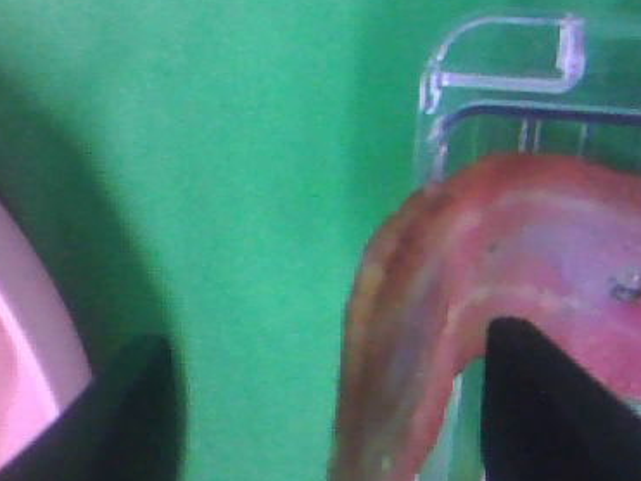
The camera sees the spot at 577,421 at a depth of 9.1 centimetres.
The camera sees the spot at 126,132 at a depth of 19.6 centimetres.
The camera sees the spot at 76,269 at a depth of 20.8 centimetres.
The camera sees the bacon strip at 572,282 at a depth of 17.2 centimetres.
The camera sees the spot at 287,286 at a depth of 19.8 centimetres.
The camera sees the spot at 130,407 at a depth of 9.8 centimetres.
